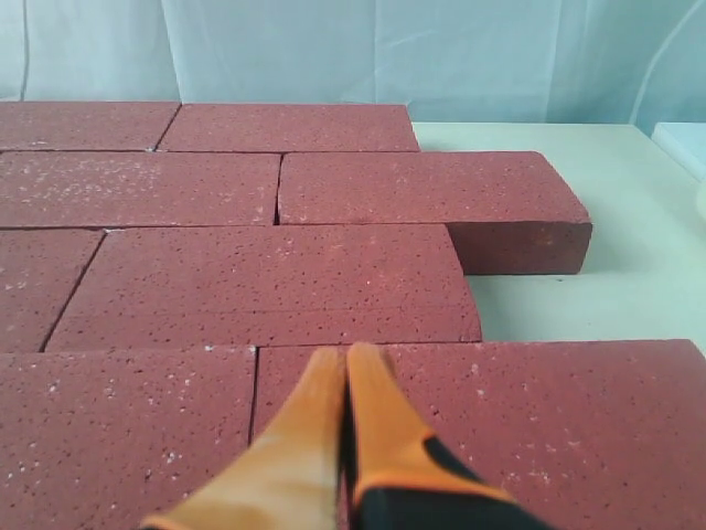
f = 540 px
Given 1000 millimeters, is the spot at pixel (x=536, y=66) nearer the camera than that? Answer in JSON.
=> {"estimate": true}
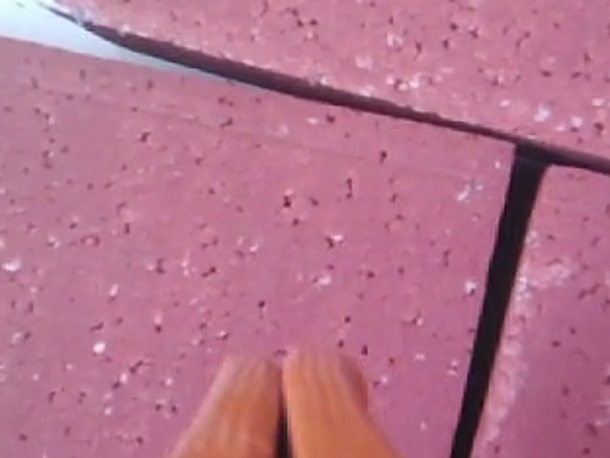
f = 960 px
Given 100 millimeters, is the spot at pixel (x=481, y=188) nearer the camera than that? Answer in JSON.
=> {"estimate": false}
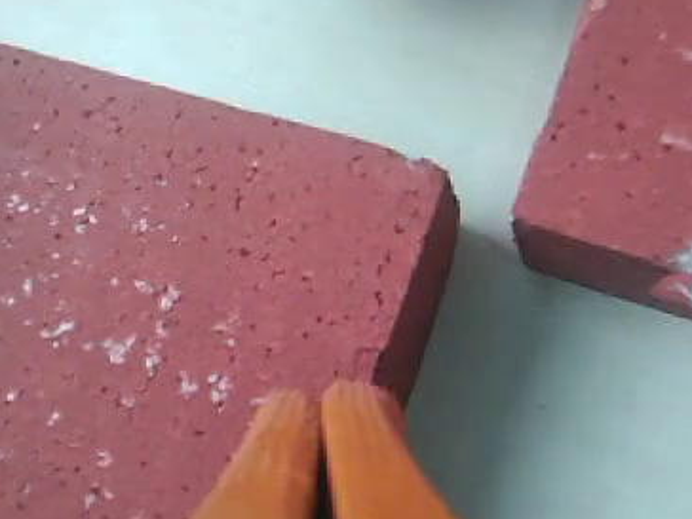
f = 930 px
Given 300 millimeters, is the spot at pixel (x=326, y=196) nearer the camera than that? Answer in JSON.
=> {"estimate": true}
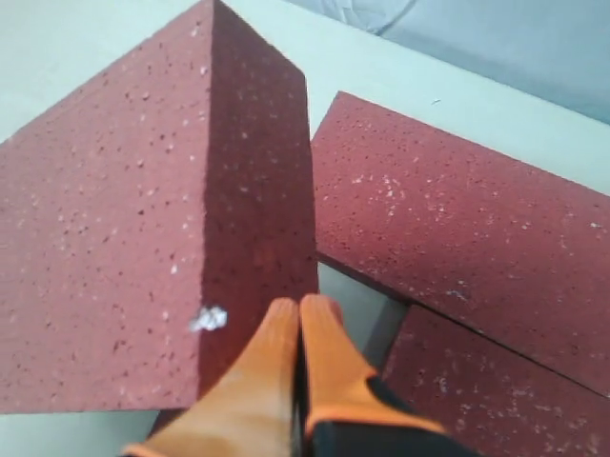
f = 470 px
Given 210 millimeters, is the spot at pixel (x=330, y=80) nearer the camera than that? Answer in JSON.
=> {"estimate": false}
